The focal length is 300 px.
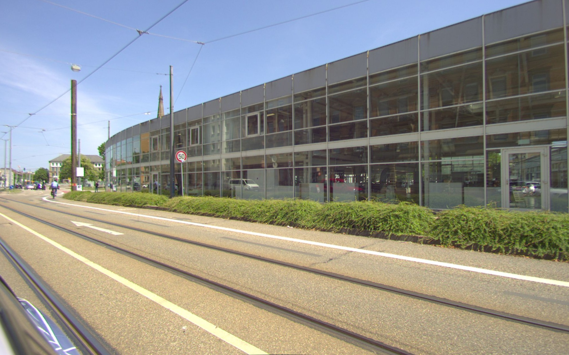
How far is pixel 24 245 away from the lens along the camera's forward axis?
718 centimetres

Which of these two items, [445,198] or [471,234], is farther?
[445,198]

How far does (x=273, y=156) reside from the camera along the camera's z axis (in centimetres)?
1804

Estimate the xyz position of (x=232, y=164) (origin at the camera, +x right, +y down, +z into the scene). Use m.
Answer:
(-3.40, -0.82, 21.15)

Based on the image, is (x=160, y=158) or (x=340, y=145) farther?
(x=160, y=158)

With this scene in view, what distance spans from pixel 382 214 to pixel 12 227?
12.4m

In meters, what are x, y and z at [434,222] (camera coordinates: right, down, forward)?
(3.97, 1.16, 7.61)

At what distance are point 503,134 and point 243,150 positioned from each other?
1341 cm

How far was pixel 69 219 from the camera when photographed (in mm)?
12404

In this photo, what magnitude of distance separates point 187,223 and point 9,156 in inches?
3151

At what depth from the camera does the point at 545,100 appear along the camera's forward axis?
1862cm

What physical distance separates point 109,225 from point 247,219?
487 centimetres

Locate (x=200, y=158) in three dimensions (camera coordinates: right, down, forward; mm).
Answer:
(-5904, -1305, 21959)

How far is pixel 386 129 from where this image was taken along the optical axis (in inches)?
1029

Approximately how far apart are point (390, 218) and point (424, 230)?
2.82 feet

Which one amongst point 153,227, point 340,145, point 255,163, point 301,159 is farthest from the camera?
point 255,163

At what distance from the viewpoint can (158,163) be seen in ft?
86.5

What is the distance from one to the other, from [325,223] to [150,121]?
23815mm

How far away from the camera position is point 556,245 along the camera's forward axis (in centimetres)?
557

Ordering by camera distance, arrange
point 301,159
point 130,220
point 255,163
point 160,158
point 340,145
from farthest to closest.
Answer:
point 160,158, point 255,163, point 301,159, point 340,145, point 130,220

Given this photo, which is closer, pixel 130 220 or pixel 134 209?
pixel 130 220

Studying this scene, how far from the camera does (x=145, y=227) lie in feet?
31.9

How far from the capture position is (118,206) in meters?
18.9
